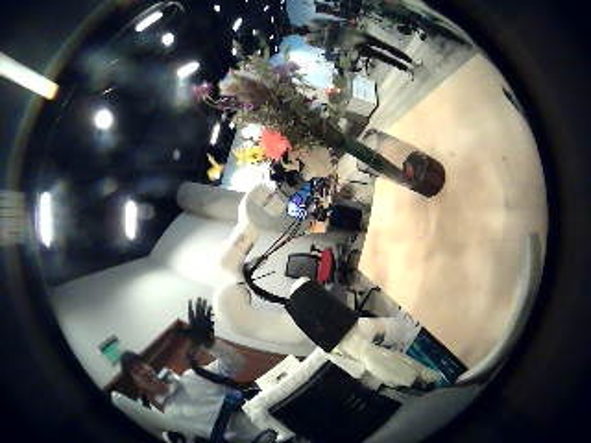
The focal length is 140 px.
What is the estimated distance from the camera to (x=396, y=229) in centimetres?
45.8

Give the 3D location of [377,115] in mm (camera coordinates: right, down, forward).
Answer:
(1494, -1788, 1809)

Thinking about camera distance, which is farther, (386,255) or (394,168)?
(386,255)

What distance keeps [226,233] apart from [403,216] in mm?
2556

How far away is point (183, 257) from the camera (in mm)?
1813

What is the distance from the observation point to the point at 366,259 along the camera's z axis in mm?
621

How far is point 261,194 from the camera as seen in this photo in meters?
0.494

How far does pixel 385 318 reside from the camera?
0.324m

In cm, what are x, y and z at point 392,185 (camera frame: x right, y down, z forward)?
(44.1, -14.4, 51.9)

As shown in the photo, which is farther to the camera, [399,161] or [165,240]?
[165,240]

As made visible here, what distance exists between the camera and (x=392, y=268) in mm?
428

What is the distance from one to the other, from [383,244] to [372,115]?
277.9cm

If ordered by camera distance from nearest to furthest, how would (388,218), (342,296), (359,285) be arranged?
1. (388,218)
2. (342,296)
3. (359,285)

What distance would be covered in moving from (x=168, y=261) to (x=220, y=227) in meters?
1.104

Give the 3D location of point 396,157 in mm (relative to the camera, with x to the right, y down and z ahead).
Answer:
(241, -139, 257)

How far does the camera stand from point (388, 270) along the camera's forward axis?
0.445 metres

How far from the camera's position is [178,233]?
2140 millimetres

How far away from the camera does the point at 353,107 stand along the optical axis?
1.985m

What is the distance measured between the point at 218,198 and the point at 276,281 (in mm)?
1802

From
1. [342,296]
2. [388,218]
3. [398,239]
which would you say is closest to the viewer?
[398,239]

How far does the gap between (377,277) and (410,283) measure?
185 millimetres

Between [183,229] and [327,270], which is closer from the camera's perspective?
[327,270]

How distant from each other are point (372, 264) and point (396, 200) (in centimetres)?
30.2
